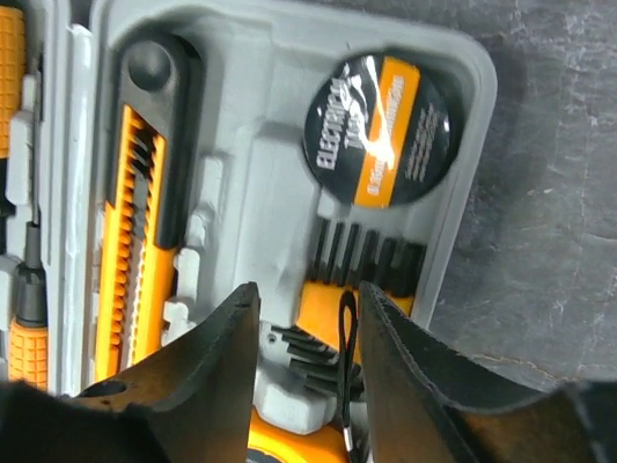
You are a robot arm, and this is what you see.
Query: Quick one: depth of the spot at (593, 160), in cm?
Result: 14.4 cm
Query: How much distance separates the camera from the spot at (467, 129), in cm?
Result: 14.1 cm
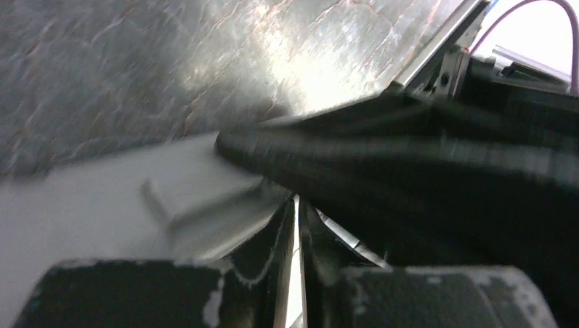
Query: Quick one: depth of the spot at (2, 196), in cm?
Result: 9.8 cm
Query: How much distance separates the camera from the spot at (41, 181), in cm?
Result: 10.4 cm
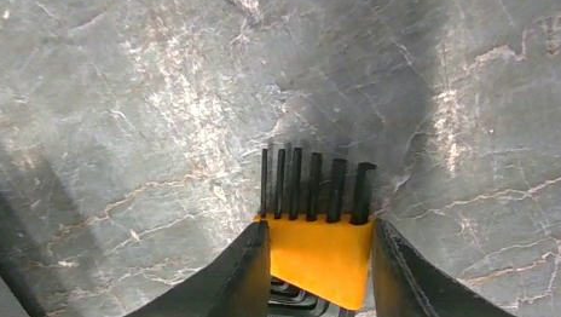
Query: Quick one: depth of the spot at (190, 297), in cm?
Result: 9.1 cm
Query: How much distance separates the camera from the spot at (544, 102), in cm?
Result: 13.4 cm
